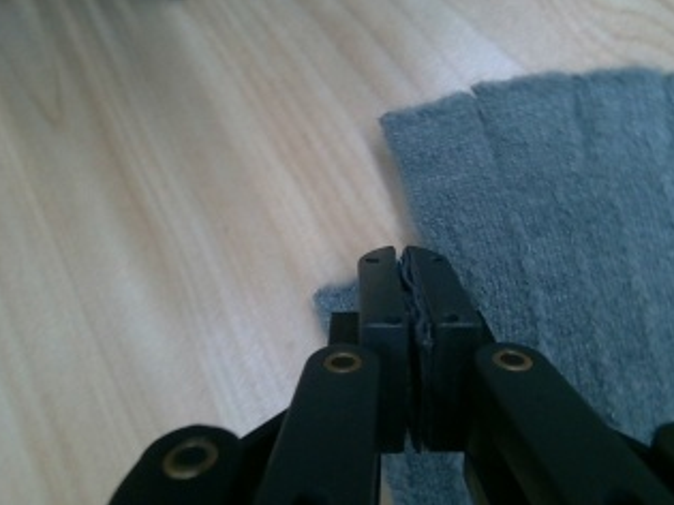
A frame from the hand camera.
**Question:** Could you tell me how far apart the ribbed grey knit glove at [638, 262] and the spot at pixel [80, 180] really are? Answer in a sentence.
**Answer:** The actual distance between the ribbed grey knit glove at [638, 262] and the spot at pixel [80, 180] is close to 5.7 in.

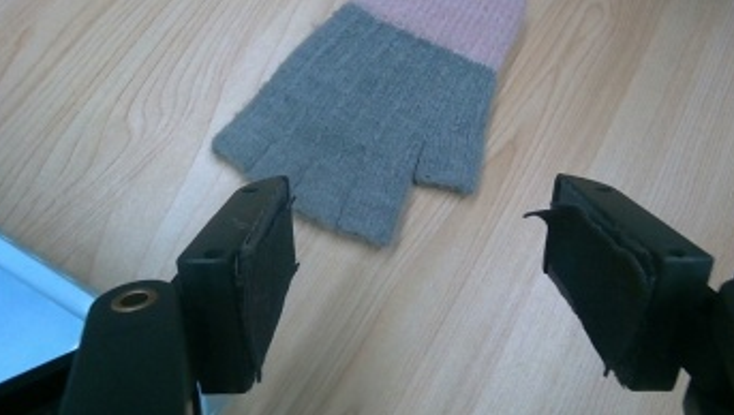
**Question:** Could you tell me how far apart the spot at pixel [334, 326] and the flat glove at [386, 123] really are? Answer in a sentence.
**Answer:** The actual distance between the spot at pixel [334, 326] and the flat glove at [386, 123] is close to 3.7 in.

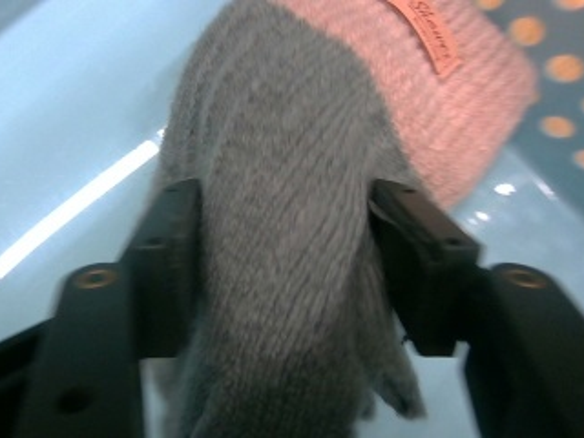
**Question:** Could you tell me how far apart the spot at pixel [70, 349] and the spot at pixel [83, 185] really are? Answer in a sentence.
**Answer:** The actual distance between the spot at pixel [70, 349] and the spot at pixel [83, 185] is close to 4.2 in.

